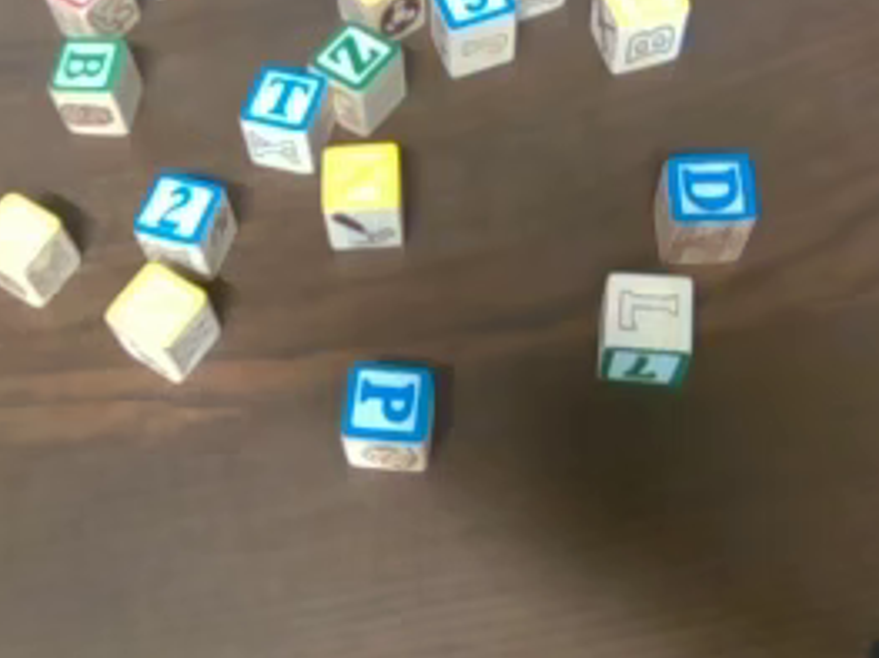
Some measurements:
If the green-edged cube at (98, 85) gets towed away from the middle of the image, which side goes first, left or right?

left

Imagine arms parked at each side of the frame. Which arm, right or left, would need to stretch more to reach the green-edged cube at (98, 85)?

right

